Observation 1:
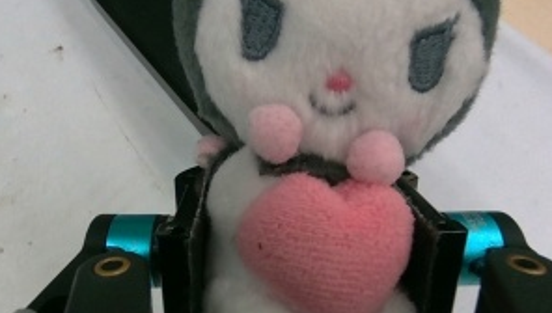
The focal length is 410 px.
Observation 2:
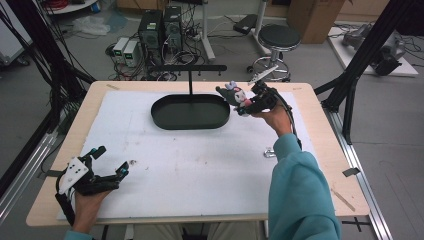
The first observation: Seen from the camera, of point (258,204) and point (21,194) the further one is point (21,194).
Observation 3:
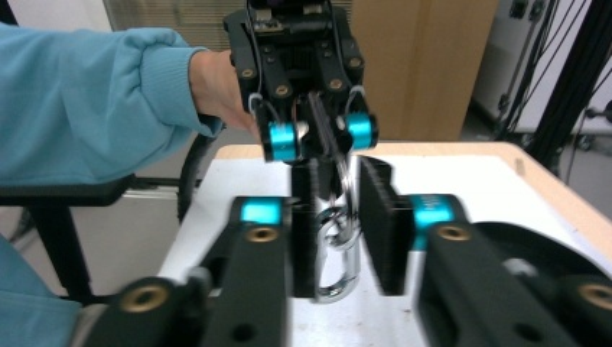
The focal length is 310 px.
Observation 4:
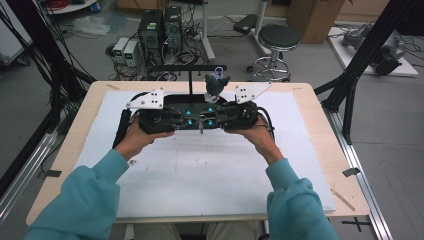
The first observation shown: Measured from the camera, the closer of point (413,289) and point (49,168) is point (413,289).
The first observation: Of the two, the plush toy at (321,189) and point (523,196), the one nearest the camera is the plush toy at (321,189).
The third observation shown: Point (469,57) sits 1.805 meters from the camera.
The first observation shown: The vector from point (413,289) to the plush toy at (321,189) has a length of 0.030 meters.
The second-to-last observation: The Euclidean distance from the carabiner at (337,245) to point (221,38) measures 2.774 meters.
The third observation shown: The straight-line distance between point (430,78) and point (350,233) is 2.007 meters.
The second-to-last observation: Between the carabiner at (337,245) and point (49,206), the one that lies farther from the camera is point (49,206).
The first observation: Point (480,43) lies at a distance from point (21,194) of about 0.255 meters.
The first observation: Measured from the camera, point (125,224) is 0.083 meters away.
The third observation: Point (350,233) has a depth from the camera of 0.114 meters.
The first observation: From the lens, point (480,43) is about 0.076 meters away.
